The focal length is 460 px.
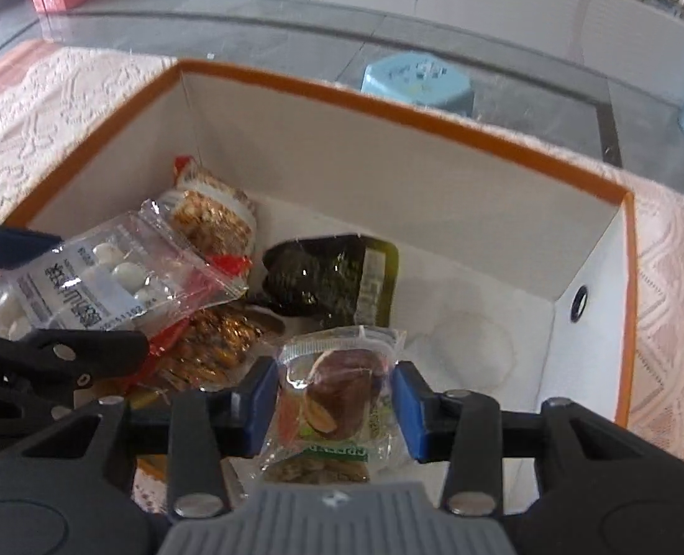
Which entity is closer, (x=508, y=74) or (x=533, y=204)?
(x=533, y=204)

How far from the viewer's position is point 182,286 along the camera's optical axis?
0.18 m

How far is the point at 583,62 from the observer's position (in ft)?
4.17

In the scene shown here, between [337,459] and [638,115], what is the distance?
148.8 centimetres

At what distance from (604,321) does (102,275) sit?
226 mm

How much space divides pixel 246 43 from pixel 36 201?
4.228 ft

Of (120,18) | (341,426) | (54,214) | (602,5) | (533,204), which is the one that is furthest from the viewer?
(120,18)

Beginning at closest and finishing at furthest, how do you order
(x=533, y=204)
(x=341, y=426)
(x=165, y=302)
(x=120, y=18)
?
(x=341, y=426)
(x=165, y=302)
(x=533, y=204)
(x=120, y=18)

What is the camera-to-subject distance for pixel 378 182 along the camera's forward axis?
0.29 metres

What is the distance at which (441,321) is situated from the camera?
0.965 feet

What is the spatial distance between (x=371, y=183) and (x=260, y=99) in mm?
88

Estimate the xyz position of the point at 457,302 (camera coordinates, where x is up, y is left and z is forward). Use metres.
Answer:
(-0.016, -0.076, 0.303)

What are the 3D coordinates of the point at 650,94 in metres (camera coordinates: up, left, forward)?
(0.610, -1.051, 1.241)

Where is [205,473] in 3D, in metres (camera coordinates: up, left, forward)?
(-0.031, 0.021, 0.066)

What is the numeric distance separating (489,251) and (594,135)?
1.05 meters

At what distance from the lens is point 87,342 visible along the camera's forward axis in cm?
12.9

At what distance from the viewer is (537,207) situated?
248 mm

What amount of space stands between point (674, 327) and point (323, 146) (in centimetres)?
29.5

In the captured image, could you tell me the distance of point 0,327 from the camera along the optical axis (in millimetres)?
145

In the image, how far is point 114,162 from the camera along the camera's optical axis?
0.25 meters

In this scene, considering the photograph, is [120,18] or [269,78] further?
[120,18]

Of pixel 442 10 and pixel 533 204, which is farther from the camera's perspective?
pixel 442 10

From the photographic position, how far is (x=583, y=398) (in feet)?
0.64
